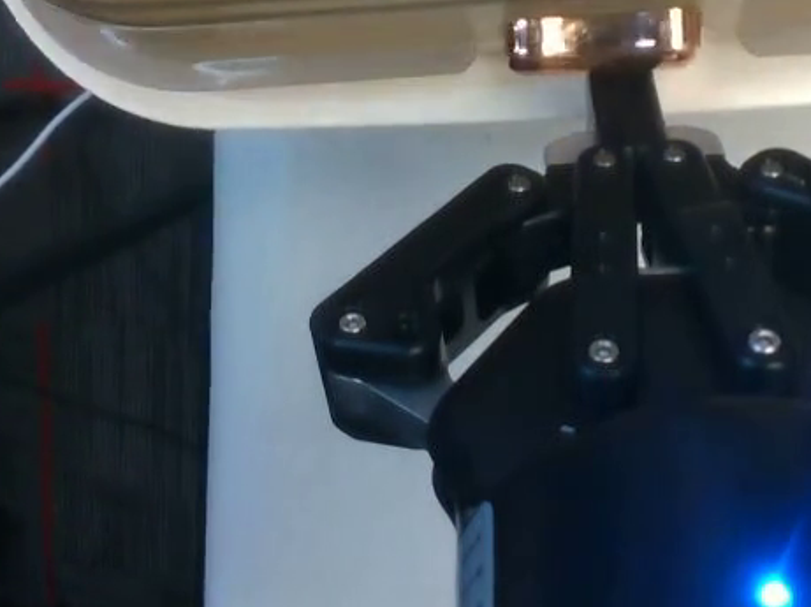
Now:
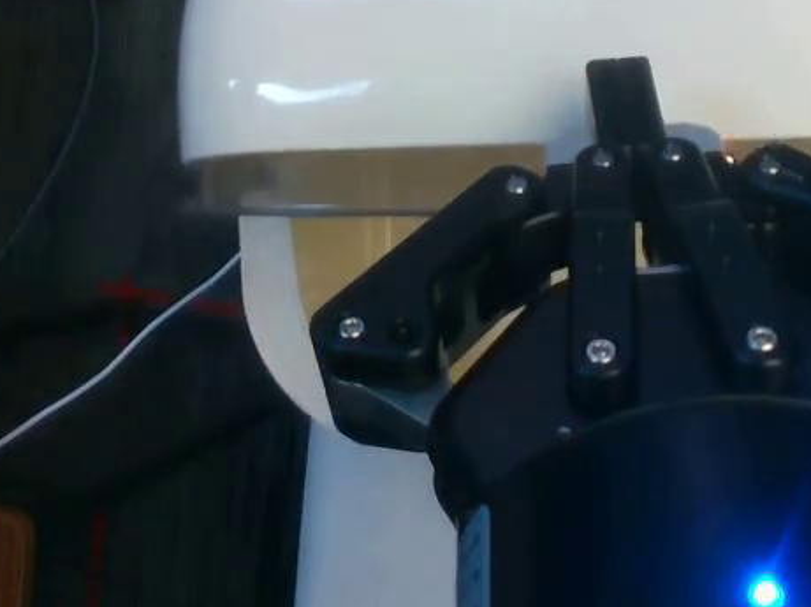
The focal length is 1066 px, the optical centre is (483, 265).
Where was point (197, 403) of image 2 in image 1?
[130, 205]
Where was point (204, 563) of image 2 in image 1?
[156, 370]
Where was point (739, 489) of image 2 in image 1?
on the gripper
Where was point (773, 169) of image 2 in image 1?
moved
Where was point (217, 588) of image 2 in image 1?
[172, 394]
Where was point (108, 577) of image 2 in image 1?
[57, 389]
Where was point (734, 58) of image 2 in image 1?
out of view
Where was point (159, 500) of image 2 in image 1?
[101, 308]
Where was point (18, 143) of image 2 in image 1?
out of view
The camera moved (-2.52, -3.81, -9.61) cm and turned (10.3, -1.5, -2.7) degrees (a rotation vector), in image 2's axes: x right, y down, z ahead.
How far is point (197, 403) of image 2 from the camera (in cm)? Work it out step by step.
Match in image 1: (130, 205)
Lens distortion: small
Corrected for the turn = (130, 205) rotated by (-10.3, 1.5, 2.7) degrees = (158, 381)
Shift in x = 158 - 197 = -39 px
Pixels from centre = 158 - 483 = -325 px
Depth = (focal length * move right - pixels from centre * move ahead) / shift = (1066 * (-2.52) - (-325) * (-9.61)) / (-39) = (-2686.32 - 3123.25) / (-39) = -5809.57 / (-39) = 149.0 cm
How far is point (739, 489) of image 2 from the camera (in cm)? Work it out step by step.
Match in image 1: it moves with the camera, so can't triangulate
Estimated depth ≈ 11.8 cm
